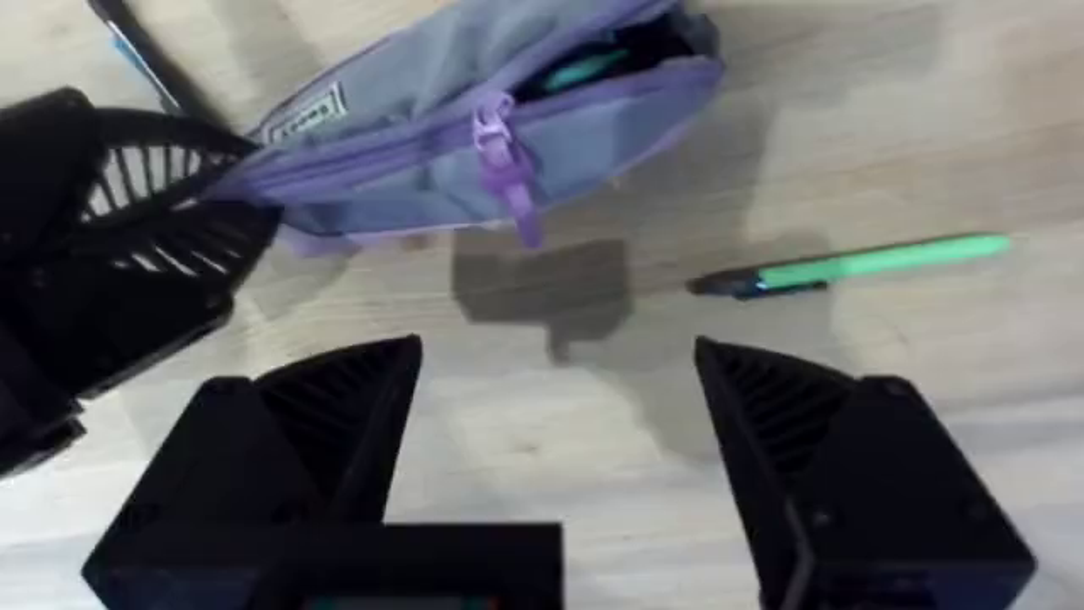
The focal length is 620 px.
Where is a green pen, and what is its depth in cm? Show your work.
Position in the image: (864, 263)
Opposite edges: (692, 291), (1009, 243)
Span in the image = sqrt((1009 - 692)^2 + (291 - 243)^2) = 321 px
Actual span ≈ 14.7 cm
Depth = focal length * actual span / span in the image = 620 * 14.7 / 321 = 28.4 cm
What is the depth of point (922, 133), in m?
0.285
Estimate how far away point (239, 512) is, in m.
0.109
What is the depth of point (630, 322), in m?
0.323
